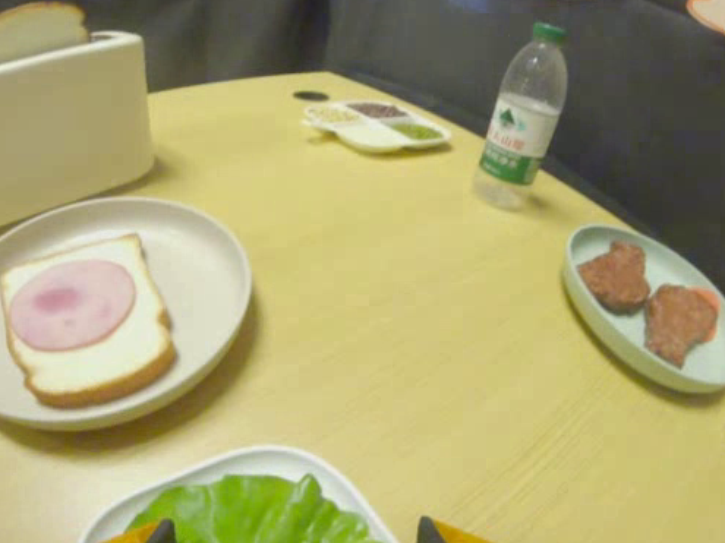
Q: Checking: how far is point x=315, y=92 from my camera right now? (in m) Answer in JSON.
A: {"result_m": 0.73}
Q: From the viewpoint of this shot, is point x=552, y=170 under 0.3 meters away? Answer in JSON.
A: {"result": false}
